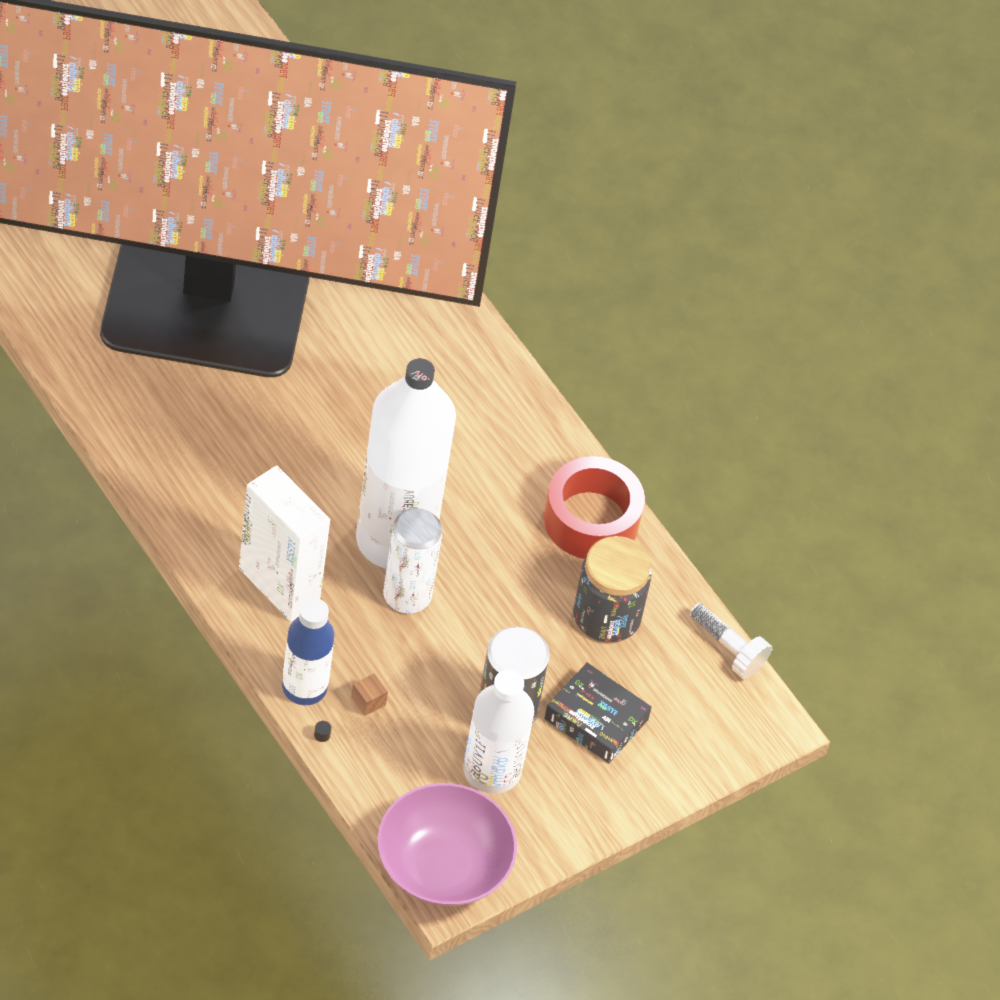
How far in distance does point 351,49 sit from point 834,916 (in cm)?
151.7

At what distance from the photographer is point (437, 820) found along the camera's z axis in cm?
458.3

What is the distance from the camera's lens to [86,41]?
4600 mm

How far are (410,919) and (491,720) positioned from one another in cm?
22.4

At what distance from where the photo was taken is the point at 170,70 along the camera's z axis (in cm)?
461.9

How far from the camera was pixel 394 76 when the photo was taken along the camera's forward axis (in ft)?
15.017

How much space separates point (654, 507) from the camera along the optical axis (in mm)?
5798

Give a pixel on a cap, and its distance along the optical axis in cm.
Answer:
(322,731), 462.6 cm

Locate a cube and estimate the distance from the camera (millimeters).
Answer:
(369,694), 4644 millimeters

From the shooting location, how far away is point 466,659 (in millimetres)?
4715

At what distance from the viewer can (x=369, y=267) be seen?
4.845m

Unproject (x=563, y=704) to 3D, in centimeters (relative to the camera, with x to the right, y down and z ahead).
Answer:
(6.8, 21.9, 466.1)

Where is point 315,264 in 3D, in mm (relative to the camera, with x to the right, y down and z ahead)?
(-206, -263, 4854)

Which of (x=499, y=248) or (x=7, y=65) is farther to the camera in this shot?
(x=499, y=248)

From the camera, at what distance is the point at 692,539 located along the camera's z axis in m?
5.775

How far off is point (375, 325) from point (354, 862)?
0.810 meters

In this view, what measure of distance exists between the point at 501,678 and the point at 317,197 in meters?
0.610

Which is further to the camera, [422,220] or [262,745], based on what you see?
[262,745]

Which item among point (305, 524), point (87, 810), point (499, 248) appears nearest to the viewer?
point (305, 524)
